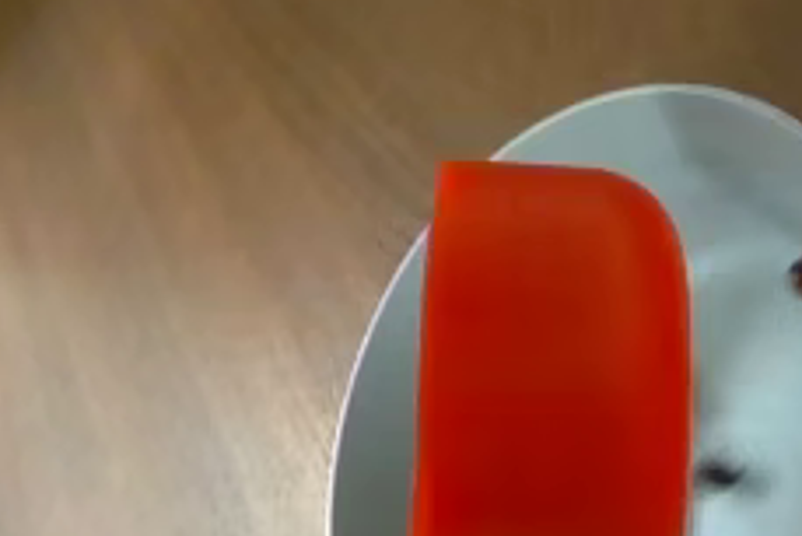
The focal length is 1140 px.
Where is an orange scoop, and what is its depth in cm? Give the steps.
Position in the image: (555, 324)
Endpoints: (419, 419), (688, 437)
Size in pixels = √((688 − 419)² + (437 − 419)²) = 270 px
Physical size ≈ 2.4 cm
Distance from the camera = focal length × physical size ÷ size in pixels = 1140 × 2.4 ÷ 270 = 10.1 cm
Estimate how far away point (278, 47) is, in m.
0.486
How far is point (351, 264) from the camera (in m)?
0.395
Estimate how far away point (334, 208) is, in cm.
41.5
